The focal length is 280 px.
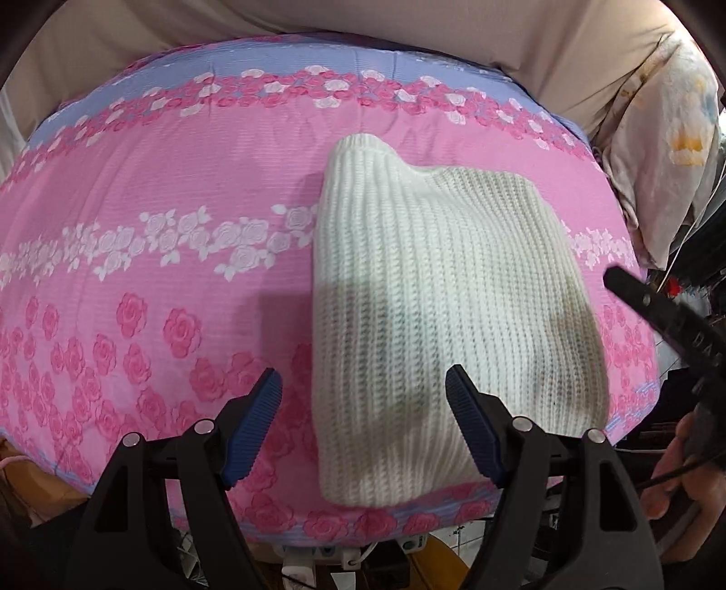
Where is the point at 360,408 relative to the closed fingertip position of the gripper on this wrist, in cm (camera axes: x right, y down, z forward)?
(0.0, 2.1, 0.2)

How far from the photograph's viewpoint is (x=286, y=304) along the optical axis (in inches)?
8.14

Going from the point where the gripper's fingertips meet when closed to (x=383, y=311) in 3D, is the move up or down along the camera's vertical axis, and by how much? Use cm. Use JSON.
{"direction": "up", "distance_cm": 2.7}

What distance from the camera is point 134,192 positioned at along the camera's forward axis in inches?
8.37

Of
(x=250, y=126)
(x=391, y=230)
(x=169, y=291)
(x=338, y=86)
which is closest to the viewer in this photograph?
(x=391, y=230)

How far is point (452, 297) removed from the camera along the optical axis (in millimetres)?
154

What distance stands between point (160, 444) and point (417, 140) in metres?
0.359

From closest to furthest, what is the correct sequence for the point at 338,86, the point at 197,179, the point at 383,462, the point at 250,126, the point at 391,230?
the point at 383,462 → the point at 391,230 → the point at 197,179 → the point at 250,126 → the point at 338,86

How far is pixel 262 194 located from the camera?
23.5 cm

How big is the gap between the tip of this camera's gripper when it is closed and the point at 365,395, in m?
0.015

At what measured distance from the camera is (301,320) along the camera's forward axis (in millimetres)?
205

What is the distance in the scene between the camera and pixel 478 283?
163mm

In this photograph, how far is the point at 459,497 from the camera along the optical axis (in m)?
0.174

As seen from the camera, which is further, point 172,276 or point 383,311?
point 172,276

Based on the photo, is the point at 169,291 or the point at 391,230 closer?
the point at 391,230

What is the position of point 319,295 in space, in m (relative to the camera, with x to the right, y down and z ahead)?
(-0.024, -0.001, 0.156)

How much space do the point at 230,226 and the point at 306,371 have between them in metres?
0.139

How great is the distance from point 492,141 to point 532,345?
32.7 cm

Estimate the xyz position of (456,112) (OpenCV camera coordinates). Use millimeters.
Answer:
(146, -281, 341)

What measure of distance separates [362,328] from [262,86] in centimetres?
37.9

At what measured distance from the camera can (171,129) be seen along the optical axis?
0.815 feet

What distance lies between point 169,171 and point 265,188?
4.85 inches

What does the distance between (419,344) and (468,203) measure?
129mm

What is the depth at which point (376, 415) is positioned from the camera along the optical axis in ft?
0.429

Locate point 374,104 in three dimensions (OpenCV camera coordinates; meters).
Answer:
(0.017, -0.259, 0.311)

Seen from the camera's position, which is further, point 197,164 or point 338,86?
point 338,86

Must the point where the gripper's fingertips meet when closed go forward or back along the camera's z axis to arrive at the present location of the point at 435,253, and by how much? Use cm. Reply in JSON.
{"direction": "forward", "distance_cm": 3.1}
